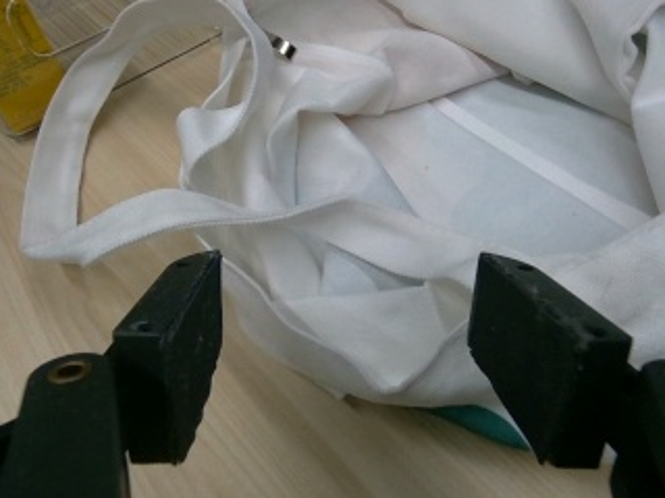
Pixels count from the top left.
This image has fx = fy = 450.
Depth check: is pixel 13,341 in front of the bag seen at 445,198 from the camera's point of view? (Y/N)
Y
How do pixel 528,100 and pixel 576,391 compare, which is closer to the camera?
Pixel 576,391
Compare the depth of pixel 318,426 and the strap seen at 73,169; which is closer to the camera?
Pixel 318,426
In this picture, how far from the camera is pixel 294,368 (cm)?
17 centimeters
